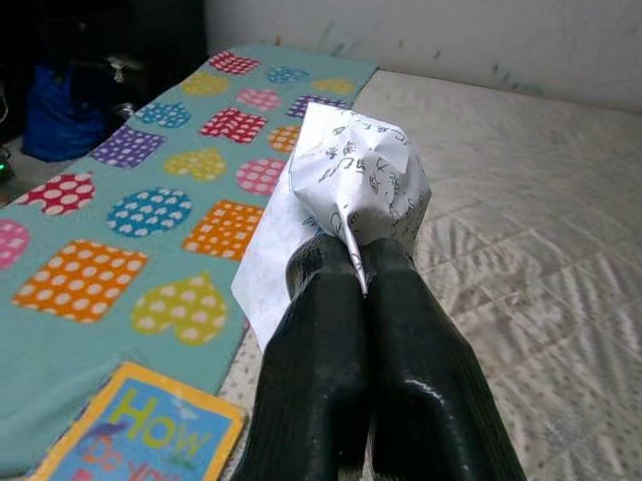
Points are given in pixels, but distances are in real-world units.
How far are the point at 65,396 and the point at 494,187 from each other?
About 30.8 inches.
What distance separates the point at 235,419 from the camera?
About 17.1 inches.
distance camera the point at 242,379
About 19.0 inches.
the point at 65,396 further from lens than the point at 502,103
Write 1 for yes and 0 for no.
0
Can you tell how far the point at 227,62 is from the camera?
About 46.4 inches.
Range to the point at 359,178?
About 3.9 inches.
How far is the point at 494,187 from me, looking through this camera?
About 32.7 inches.
